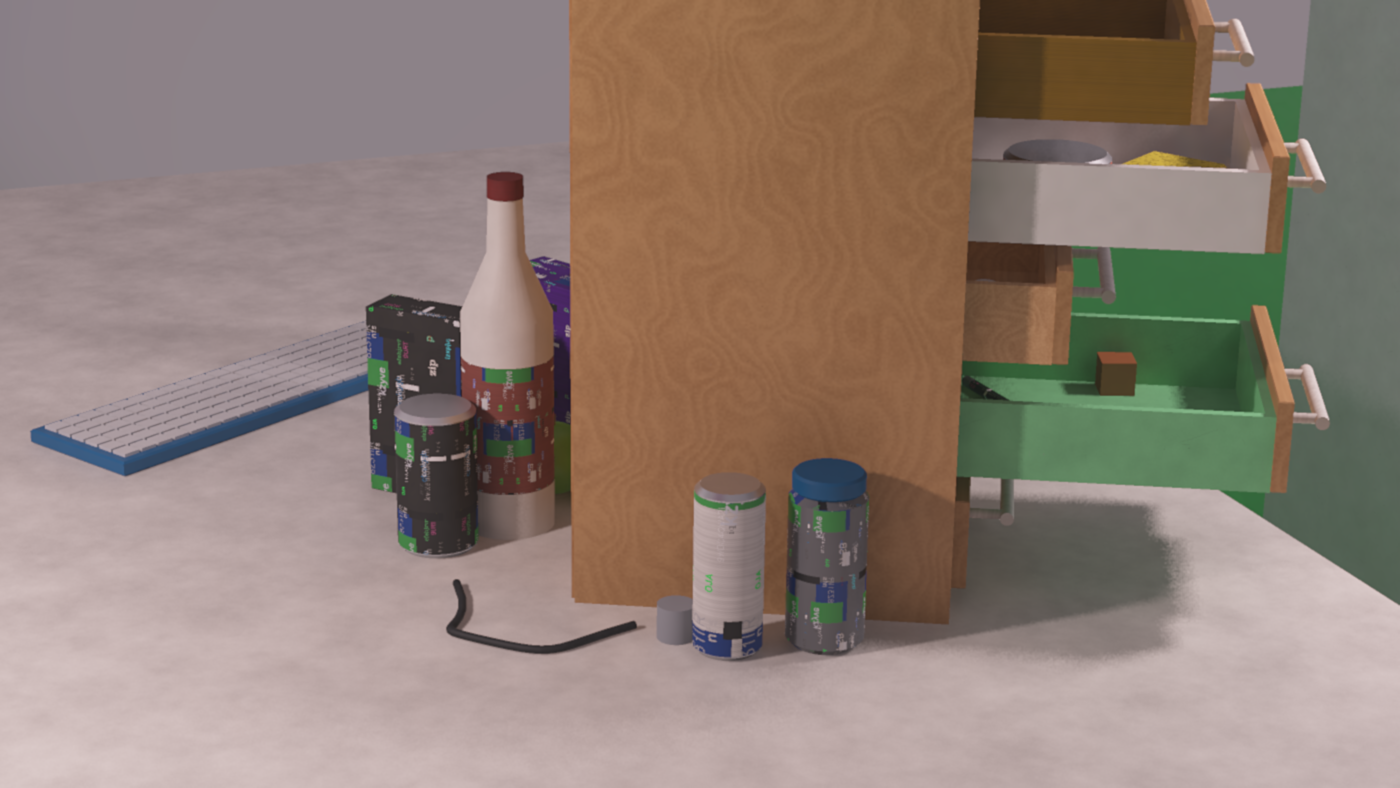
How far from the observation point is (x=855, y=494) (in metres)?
1.923

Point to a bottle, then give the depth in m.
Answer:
(510, 374), 2.115 m

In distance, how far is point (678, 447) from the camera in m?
1.994

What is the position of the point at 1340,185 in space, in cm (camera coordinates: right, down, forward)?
(100.9, -32.8, 410.8)

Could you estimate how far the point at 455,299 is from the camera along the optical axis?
9.117ft

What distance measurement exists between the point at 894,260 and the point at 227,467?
701 mm

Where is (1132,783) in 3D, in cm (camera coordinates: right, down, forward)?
(29.5, 26.6, 177.8)

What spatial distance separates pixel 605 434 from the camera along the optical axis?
1.997 metres

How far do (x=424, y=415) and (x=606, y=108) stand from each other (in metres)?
0.327

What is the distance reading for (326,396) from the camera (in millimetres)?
2459

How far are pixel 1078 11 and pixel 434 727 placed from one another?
0.779 meters

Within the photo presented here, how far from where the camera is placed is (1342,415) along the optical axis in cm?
417.5

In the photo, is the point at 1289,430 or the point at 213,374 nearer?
the point at 1289,430

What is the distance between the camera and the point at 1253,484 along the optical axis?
1981mm

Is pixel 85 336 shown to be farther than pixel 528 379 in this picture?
Yes

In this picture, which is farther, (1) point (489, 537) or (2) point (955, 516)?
(1) point (489, 537)

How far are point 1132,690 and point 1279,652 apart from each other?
0.140 m

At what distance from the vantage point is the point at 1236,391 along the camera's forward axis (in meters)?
2.187
